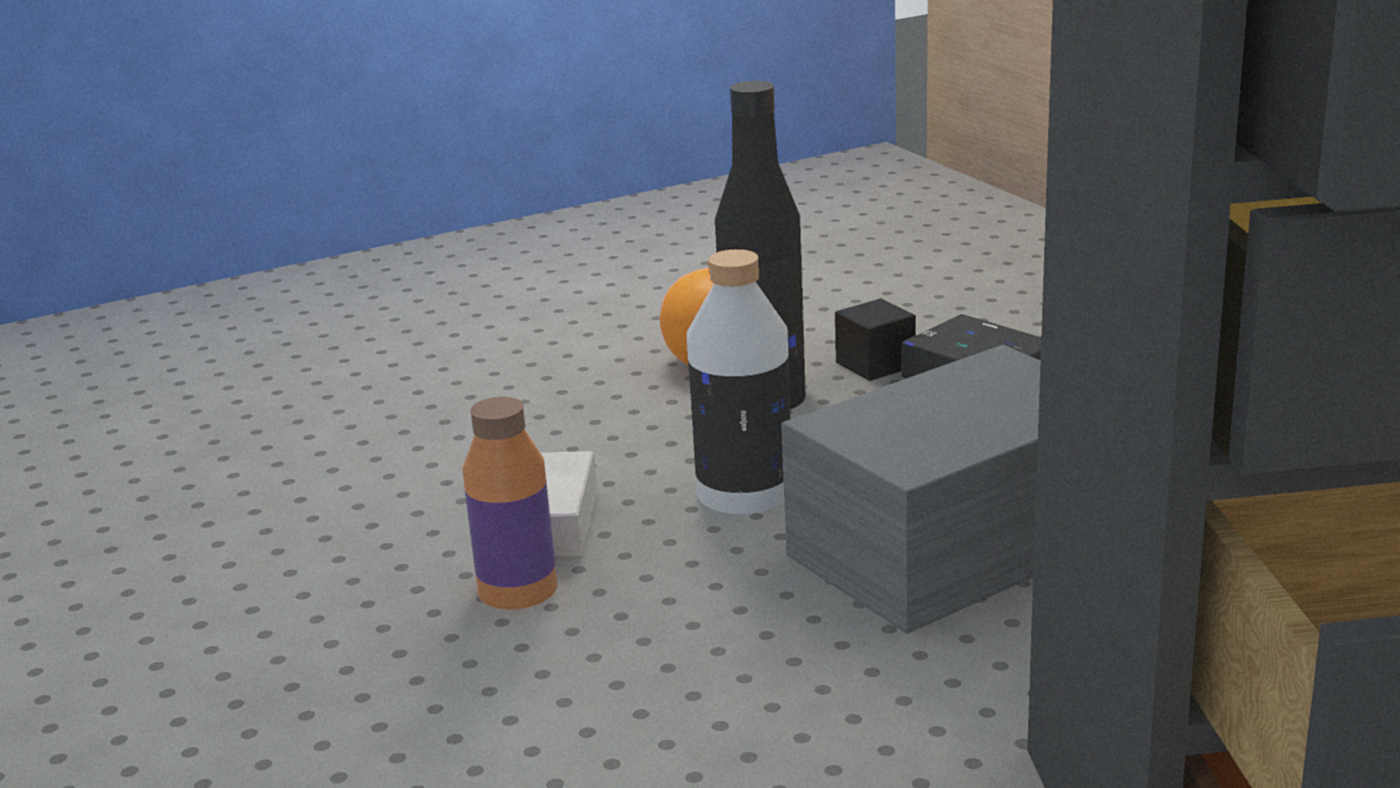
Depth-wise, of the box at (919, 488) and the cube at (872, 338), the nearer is the box.
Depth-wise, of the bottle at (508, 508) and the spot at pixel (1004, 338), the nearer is the bottle at (508, 508).
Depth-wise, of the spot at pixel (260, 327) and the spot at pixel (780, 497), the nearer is the spot at pixel (780, 497).
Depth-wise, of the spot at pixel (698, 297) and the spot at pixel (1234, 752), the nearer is the spot at pixel (1234, 752).
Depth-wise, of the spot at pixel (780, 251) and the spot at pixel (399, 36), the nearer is the spot at pixel (780, 251).
